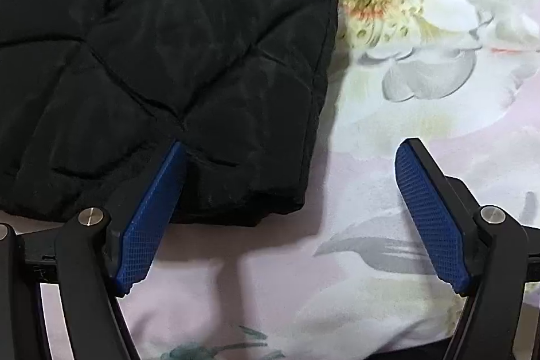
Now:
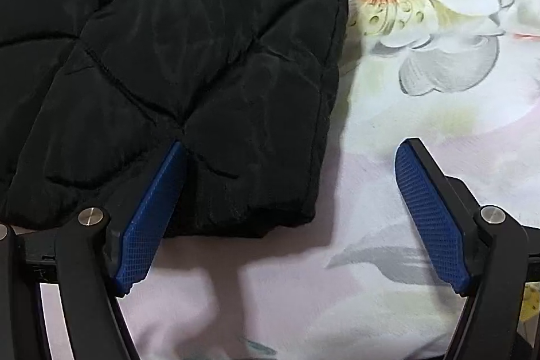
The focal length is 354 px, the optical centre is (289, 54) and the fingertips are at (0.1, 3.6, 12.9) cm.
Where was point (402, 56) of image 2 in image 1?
[385, 66]
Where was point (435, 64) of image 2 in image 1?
[416, 74]
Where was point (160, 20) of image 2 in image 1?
[164, 25]
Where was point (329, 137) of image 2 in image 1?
[317, 137]
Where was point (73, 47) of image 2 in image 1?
[78, 49]
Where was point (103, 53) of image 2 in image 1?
[108, 55]
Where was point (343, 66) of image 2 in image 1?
[332, 74]
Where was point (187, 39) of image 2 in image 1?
[189, 43]
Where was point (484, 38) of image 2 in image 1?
[463, 51]
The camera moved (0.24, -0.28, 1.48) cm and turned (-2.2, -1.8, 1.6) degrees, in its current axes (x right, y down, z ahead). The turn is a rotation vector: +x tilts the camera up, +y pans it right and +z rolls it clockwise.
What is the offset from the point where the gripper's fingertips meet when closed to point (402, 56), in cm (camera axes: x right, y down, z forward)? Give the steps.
Same point in image 1: (385, 66)
Lens distortion: small
Without the rotation = (385, 66) rotated by (2.2, 1.8, -1.6) degrees = (397, 50)
Disparity in y = 50 - 56 = -6 px, too small to triangulate
Depth by eye: about 15.4 cm
Right of the camera: about 5.1 cm
Down from the camera: about 0.1 cm
Offset = (right, down, depth) - fingertips = (5.1, 0.1, 15.4) - (0.1, 3.6, 12.9) = (5.0, -3.5, 2.5) cm
Is that point where the fingertips would close? no
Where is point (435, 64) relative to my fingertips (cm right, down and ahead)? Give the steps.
Same point in image 1: (416, 74)
Lens distortion: small
Without the rotation = (416, 74) rotated by (2.2, 1.8, -1.6) degrees = (429, 57)
Disparity in y = 57 - 64 = -7 px, too small to triangulate
Depth by eye: about 14.4 cm
Right of the camera: about 6.3 cm
Down from the camera: about 0.5 cm
Offset = (right, down, depth) - fingertips = (6.3, 0.5, 14.4) - (0.1, 3.6, 12.9) = (6.2, -3.1, 1.5) cm
Is that point where the fingertips would close? no
